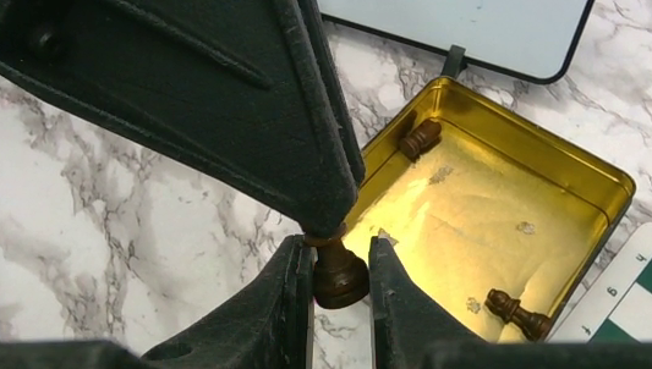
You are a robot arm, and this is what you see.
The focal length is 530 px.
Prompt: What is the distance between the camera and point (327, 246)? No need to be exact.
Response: 0.13 meters or so.

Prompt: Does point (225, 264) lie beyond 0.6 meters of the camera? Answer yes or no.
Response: No

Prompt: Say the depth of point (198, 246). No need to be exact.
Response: Its depth is about 0.41 meters.

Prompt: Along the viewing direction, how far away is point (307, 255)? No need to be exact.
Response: Estimated at 0.13 meters.

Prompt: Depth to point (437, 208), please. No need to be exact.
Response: Maybe 0.41 meters.

